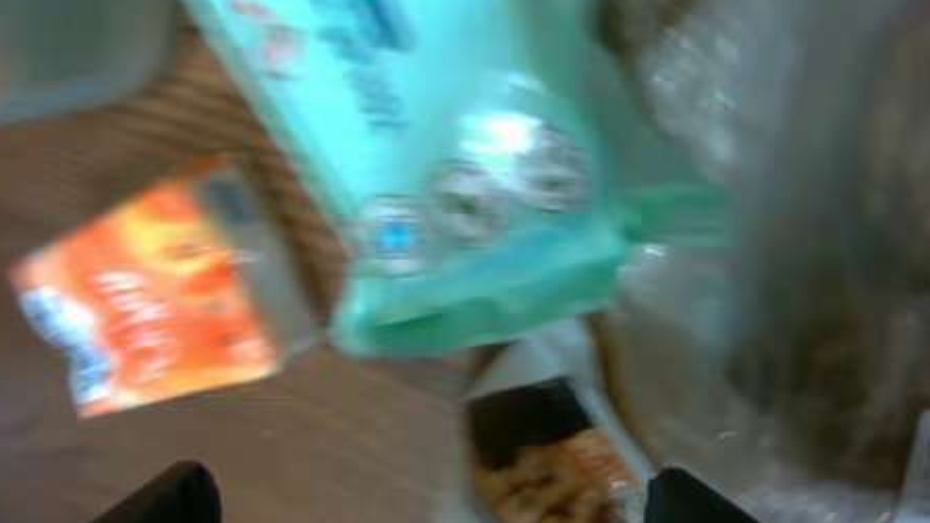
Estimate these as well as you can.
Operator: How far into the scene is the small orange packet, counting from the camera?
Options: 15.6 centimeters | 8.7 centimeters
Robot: 15.6 centimeters
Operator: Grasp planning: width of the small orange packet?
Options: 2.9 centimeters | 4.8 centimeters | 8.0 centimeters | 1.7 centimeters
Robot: 4.8 centimeters
